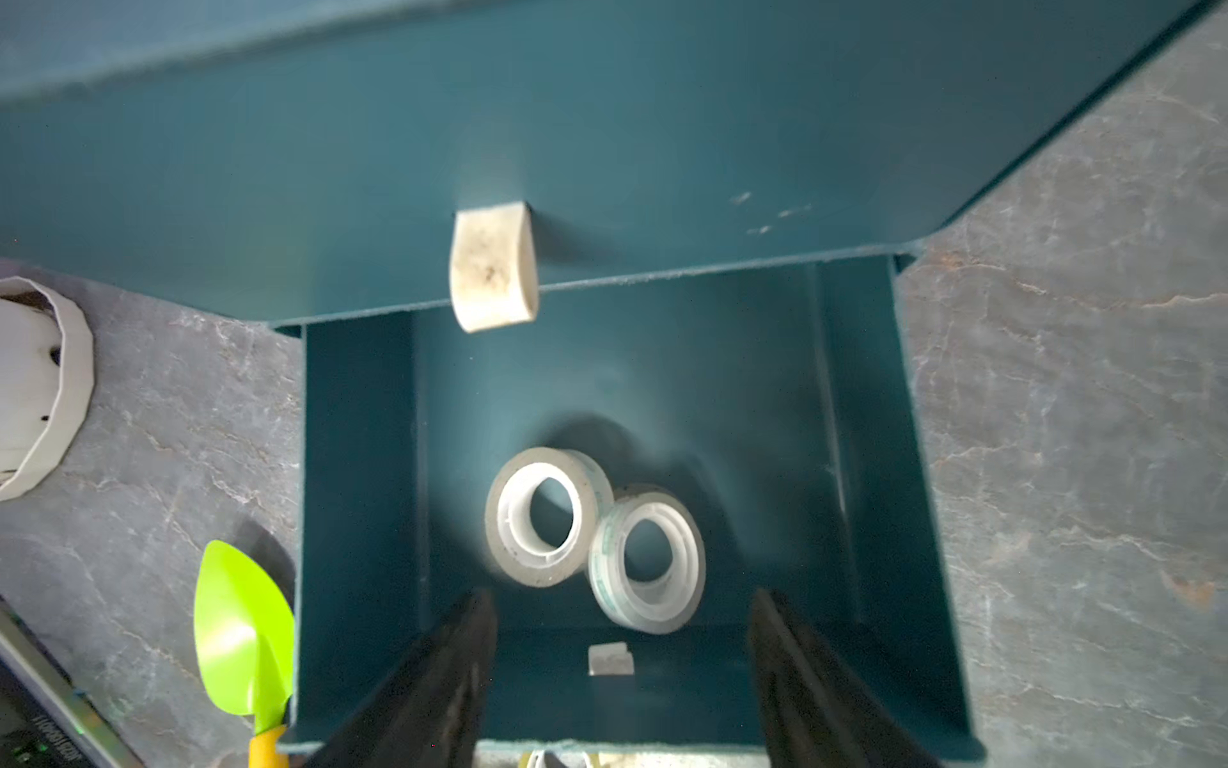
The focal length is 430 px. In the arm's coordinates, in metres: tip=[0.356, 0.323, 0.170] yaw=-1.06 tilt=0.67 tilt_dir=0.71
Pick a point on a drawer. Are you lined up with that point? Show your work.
Drawer: at (358, 466)
Where the gripper would land if lowered straight down: (660, 526)
Error right in the picture ≈ -0.106 m
Error up in the picture ≈ 0.031 m
Picture right, in the arm's axes = (cos(yaw), sin(yaw)) = (cos(-1.06), sin(-1.06)) = (0.489, -0.872)
Picture up, in the arm's axes = (-sin(yaw), cos(yaw)) = (0.872, 0.489)
Move = error right × picture right + error up × picture up = -0.106 × (0.489, -0.872) + 0.031 × (0.872, 0.489) = (-0.025, 0.108) m
Target = tip + move = (0.356, 0.323) + (-0.025, 0.108) = (0.331, 0.431) m
Distance to move = √((-0.025)² + 0.108²) = 0.111 m
Lined up (within 0.02 m)? 0.111 ≥ 0.02, so no
